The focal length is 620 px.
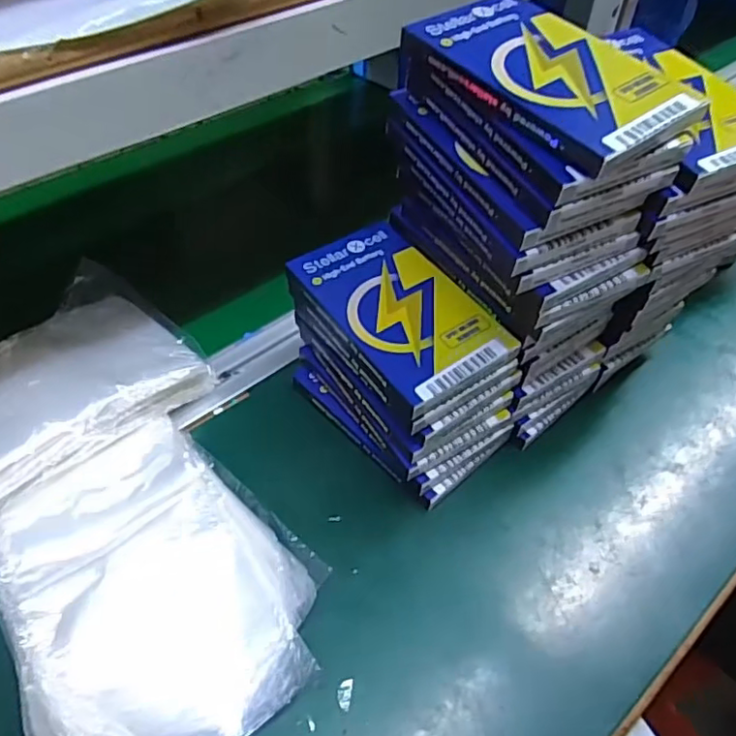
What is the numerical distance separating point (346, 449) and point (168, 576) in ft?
0.439

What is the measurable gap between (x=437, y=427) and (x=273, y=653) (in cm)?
14.5

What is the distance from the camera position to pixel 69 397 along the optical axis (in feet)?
1.223

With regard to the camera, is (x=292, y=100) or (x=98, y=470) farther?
(x=292, y=100)

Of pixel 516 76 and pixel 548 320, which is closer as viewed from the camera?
pixel 516 76

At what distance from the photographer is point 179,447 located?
1.260 ft

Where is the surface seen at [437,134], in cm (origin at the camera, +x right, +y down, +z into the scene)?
(3.7, -12.6, 33.4)

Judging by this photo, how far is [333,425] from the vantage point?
1.361 ft

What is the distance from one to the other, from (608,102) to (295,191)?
0.681 metres

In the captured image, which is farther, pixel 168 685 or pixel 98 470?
pixel 98 470

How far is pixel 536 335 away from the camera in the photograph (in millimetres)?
340

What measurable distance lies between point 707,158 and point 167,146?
555 mm

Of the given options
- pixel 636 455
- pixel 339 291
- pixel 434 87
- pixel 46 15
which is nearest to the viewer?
pixel 46 15

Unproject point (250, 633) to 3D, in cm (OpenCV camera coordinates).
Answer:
(-6.0, 13.5, 31.5)

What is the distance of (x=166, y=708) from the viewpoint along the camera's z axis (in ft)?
0.973

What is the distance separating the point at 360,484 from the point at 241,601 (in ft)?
0.336

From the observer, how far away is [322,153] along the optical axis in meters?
0.860

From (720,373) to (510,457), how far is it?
0.177 metres

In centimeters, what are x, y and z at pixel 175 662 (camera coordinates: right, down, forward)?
(-9.6, 14.7, 30.8)

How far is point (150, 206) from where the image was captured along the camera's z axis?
0.850m

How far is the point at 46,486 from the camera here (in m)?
0.356

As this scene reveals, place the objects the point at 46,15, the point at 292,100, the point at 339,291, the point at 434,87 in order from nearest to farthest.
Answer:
the point at 46,15 < the point at 434,87 < the point at 339,291 < the point at 292,100

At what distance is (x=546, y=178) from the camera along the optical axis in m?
0.275
